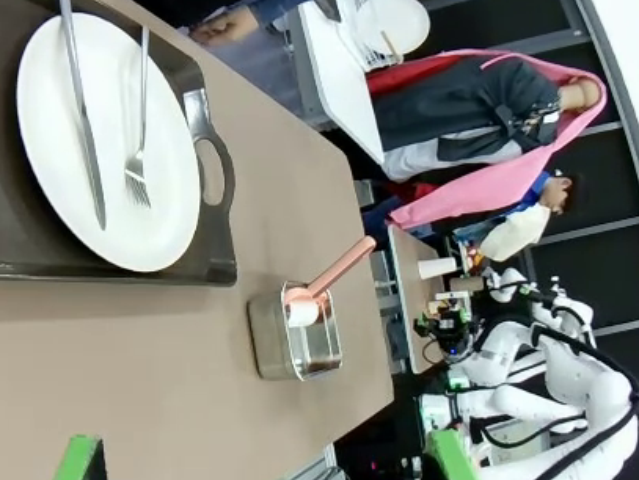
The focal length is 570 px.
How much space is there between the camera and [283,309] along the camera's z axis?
0.68m

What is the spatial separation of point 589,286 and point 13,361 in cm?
490.5

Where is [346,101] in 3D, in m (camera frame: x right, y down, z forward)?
(0.080, -0.395, 1.592)

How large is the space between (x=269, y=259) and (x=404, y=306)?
56.12 inches

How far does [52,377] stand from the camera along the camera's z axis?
38.6cm

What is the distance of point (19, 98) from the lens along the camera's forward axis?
1.263 feet

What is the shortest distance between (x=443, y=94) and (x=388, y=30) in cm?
32.5

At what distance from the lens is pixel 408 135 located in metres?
2.13

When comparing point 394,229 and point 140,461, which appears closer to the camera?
point 140,461

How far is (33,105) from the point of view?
407 millimetres

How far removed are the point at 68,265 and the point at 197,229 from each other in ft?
0.70

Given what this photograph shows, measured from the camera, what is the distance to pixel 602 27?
14.300 feet

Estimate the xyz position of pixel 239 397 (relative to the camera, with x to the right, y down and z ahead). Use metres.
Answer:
(-0.091, 0.182, 0.636)

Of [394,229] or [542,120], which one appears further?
[394,229]

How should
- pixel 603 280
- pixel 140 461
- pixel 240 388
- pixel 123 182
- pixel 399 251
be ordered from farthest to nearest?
pixel 603 280
pixel 399 251
pixel 240 388
pixel 123 182
pixel 140 461

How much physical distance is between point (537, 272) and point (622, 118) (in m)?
1.57

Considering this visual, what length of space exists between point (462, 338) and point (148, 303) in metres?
0.94

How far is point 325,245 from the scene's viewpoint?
1.05 meters

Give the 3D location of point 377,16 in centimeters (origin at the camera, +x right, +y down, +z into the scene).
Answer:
(21.4, -78.0, 188.7)

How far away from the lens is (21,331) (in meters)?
0.37

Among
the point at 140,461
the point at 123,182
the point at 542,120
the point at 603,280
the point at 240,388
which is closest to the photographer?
the point at 140,461

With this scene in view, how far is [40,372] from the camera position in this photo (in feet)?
1.23

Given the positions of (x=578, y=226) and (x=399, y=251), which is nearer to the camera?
(x=399, y=251)
